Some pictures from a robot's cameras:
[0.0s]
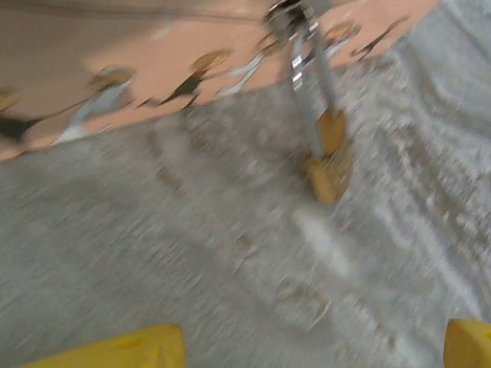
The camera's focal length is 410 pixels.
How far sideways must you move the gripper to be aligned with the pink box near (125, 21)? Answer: Left: 4.0 cm.
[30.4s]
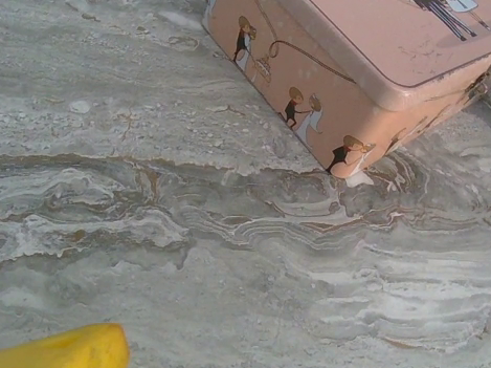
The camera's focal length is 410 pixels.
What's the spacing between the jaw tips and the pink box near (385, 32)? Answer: ~18.7 cm.
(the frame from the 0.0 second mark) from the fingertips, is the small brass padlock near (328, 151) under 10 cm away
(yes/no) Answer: Yes.
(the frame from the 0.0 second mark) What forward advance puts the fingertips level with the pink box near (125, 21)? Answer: ~2.5 cm.
